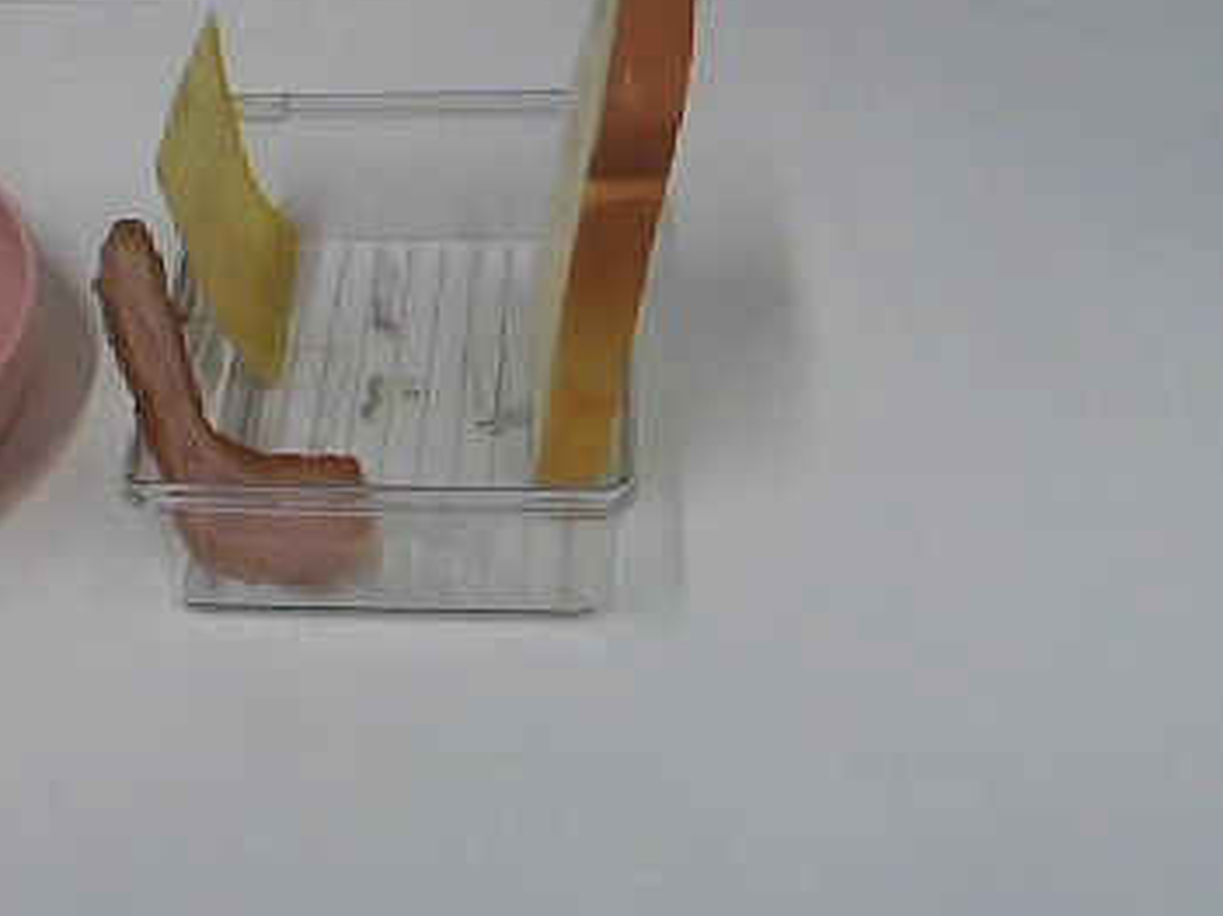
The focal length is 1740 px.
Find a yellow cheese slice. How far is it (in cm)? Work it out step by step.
Pixel: (238, 238)
Edges: (181, 86), (285, 359)
Size in pixels = √((285 - 181)² + (359 - 86)²) = 292 px
Real size ≈ 8.8 cm
Distance = focal length · real size / size in pixels = 1740 · 8.8 / 292 = 52.4 cm
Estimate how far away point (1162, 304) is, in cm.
54.3
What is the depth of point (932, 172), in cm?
59.5
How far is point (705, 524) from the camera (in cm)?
49.3
